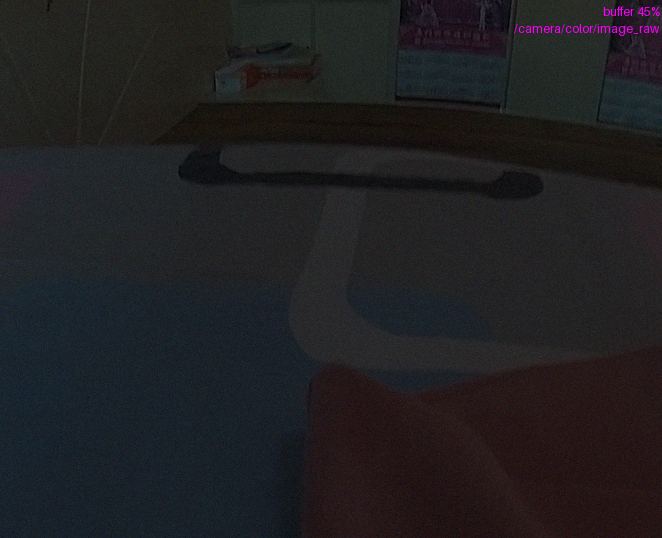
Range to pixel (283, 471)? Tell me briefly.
Roughly 8.6 inches from the viewpoint.
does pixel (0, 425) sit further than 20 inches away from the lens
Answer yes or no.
no
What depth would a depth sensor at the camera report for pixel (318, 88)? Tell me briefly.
Somewhere near 91.0 inches.
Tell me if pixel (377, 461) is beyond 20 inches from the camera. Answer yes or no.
no
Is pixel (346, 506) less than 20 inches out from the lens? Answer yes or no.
yes
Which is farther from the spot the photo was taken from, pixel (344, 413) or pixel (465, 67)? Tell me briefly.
Pixel (465, 67), I'd say.
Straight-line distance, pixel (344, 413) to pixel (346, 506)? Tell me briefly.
Close to 1.3 inches.
